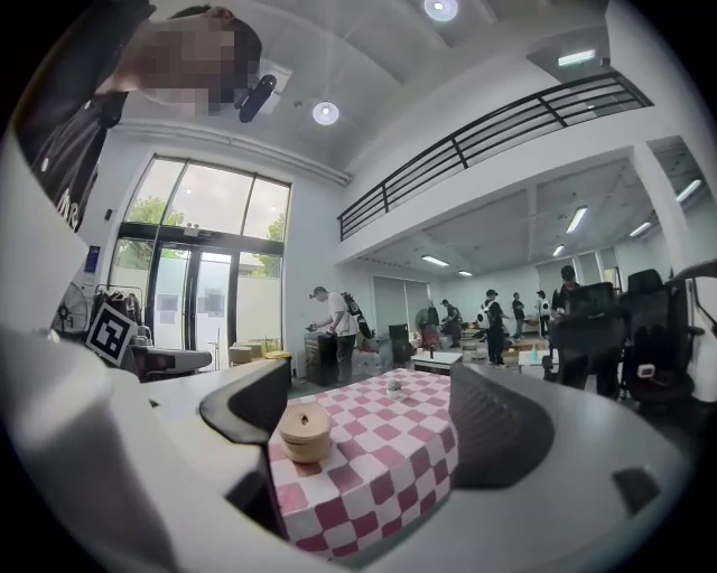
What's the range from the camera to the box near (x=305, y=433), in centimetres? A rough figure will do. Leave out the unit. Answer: 33
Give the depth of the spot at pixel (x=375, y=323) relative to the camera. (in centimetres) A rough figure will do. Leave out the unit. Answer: 452
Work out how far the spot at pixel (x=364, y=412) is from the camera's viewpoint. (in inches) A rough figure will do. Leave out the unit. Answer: 23
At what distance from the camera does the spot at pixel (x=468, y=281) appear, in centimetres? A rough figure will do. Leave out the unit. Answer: 582
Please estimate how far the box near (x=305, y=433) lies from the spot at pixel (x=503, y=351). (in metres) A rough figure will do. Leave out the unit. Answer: 4.04
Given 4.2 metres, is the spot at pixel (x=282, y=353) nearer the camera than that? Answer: yep
